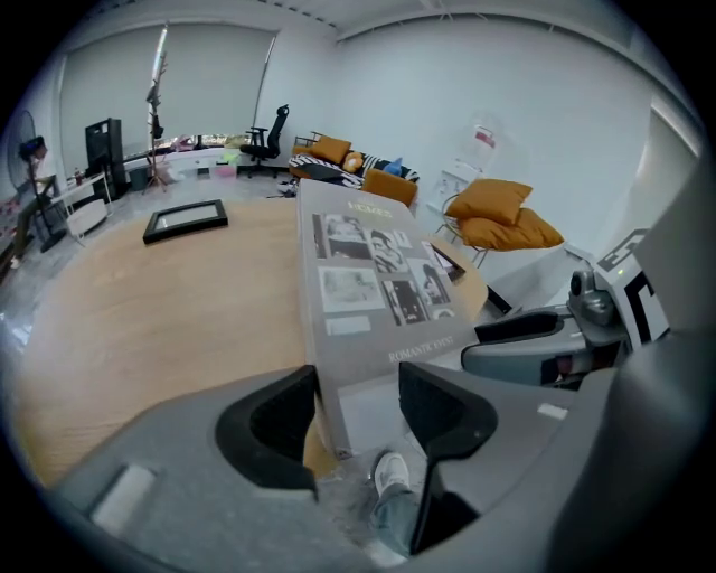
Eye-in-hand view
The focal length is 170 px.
<question>Report the depth value at point (x=227, y=294). Roughly is fine.</question>
<answer>175 millimeters.</answer>
<question>Say how far the book at (x=375, y=280) is from point (x=266, y=142). Roughly is fine.</question>
<answer>3249 millimeters.</answer>
<question>I'm trying to figure out if point (x=488, y=196) or the book at (x=375, y=280) is closer to the camera. Which?</question>
<answer>The book at (x=375, y=280).</answer>
<question>Okay, how far behind point (x=342, y=319) does point (x=237, y=307) sit? Roughly is fine.</question>
<answer>61 millimeters.</answer>
<question>closest to cam between point (x=251, y=348) and point (x=365, y=368)?</question>
<answer>Point (x=365, y=368).</answer>
<question>Would point (x=266, y=142) be more than 900 millimeters from the camera in this shot?</question>
<answer>Yep.</answer>
